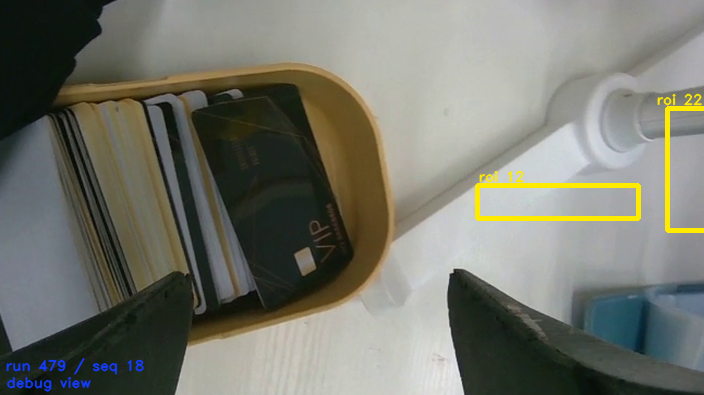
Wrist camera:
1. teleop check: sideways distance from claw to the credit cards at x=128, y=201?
7.2 centimetres left.
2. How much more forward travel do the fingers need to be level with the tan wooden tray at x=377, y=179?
~6.5 centimetres.
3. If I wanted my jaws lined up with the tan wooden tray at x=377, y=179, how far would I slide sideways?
2.6 centimetres right.
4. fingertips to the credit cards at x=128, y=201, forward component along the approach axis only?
~4.0 centimetres.
